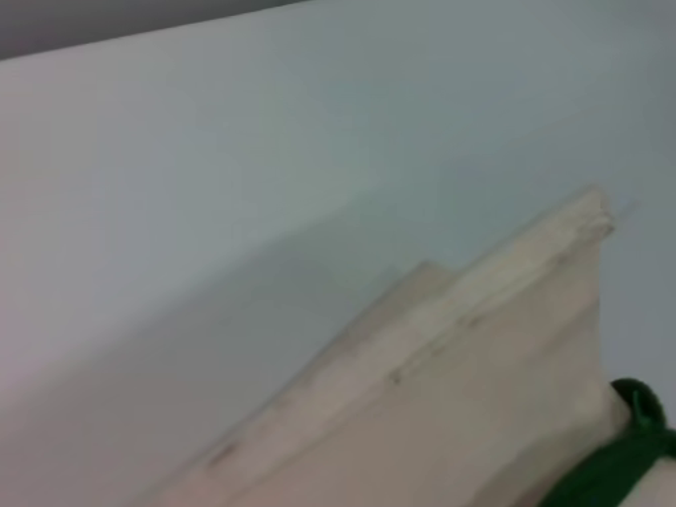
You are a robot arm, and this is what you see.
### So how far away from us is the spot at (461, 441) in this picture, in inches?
approximately 10.6 in

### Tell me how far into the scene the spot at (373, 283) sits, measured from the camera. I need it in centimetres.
approximately 29.1 cm

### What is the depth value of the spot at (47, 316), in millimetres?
approximately 235 mm

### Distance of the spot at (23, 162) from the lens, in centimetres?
approximately 25.9 cm

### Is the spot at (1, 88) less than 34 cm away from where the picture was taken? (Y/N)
Y

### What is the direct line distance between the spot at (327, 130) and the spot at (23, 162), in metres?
approximately 0.117 m

